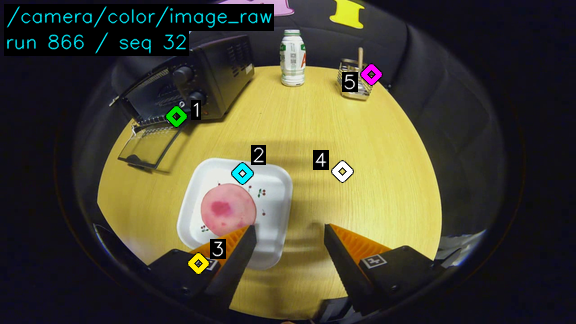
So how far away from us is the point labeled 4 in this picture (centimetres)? About 21.2 centimetres.
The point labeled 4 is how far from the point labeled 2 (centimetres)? About 15.0 centimetres.
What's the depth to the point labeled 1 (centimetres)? About 23.2 centimetres.
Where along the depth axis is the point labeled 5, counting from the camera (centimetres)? About 24.6 centimetres.
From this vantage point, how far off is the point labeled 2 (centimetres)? About 21.3 centimetres.
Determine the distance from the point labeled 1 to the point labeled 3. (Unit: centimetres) About 32.9 centimetres.
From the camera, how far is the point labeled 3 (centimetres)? About 5.9 centimetres.
